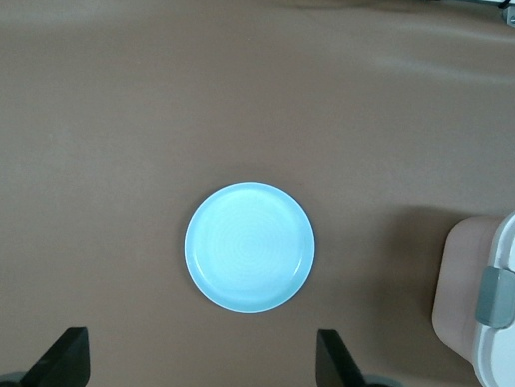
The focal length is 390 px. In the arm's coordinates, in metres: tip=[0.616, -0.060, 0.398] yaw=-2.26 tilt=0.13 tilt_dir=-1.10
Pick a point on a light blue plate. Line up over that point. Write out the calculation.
Light blue plate: pixel (249, 245)
Going straight down, the gripper lands at: (207, 255)
Error right in the image ~ 0.061 m
Error up in the image ~ 0.013 m
Image right, in the arm's axes = (cos(yaw), sin(yaw)) = (cos(-2.26), sin(-2.26)) = (-0.636, -0.772)
Image up, in the arm's axes = (-sin(yaw), cos(yaw)) = (0.772, -0.636)
Move = error right * image right + error up * image up = 0.061 * (-0.636, -0.772) + 0.013 * (0.772, -0.636) = (-0.029, -0.055) m
New position = tip + move = (0.616, -0.060) + (-0.029, -0.055) = (0.587, -0.115) m
Length of the move = sqrt((-0.029)**2 + (-0.055)**2) = 0.062 m
Lined up before the move (within 0.02 m)? 0.062 >= 0.02, so no
